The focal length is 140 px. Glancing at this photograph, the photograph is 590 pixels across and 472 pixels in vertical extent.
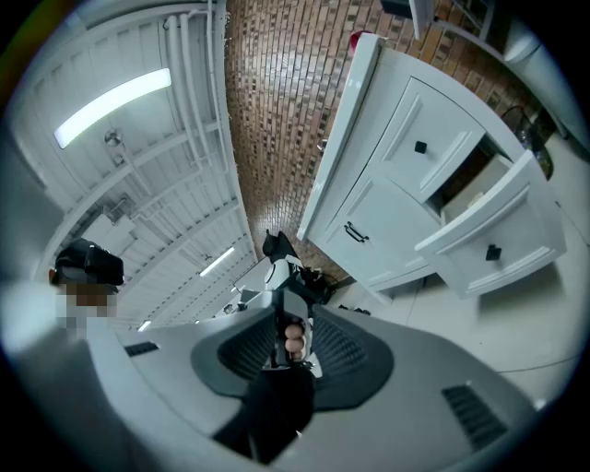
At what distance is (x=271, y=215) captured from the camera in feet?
6.67

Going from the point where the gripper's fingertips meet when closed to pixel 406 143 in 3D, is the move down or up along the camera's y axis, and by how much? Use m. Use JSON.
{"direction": "up", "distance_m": 0.301}

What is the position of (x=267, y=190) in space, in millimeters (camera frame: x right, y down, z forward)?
(-360, -575, 1714)

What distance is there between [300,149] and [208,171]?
1583 mm

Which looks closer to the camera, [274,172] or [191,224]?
[274,172]

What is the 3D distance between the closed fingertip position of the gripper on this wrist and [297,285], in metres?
0.84

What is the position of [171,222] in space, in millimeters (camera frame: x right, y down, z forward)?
(-1999, -205, 1809)

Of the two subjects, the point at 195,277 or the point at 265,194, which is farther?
the point at 195,277

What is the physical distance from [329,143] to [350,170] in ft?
0.39

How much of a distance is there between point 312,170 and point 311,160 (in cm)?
7.9

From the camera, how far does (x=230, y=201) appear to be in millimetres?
2573

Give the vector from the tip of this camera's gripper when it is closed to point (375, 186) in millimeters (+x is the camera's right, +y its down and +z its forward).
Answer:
(279, -219, 319)

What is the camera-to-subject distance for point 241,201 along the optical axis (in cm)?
245.5

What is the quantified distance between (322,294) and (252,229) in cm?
244.1

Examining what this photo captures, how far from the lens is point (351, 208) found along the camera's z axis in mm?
553

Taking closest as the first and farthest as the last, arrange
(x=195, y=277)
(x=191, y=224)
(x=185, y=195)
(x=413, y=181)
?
(x=413, y=181), (x=185, y=195), (x=191, y=224), (x=195, y=277)

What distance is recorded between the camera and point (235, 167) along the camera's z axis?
1.87m

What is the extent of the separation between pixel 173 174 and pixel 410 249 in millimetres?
2502

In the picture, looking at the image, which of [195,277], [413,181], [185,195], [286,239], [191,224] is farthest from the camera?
[195,277]

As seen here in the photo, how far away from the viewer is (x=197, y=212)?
6.955ft

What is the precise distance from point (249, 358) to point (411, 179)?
514 millimetres

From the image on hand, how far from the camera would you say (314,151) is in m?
0.97

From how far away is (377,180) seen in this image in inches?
15.95

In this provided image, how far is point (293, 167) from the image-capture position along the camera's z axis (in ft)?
3.98

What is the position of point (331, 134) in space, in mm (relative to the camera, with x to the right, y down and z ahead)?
(110, -314, 371)

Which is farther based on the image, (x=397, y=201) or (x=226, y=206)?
(x=226, y=206)

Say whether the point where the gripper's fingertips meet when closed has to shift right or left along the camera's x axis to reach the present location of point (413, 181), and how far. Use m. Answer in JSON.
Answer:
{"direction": "right", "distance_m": 0.354}
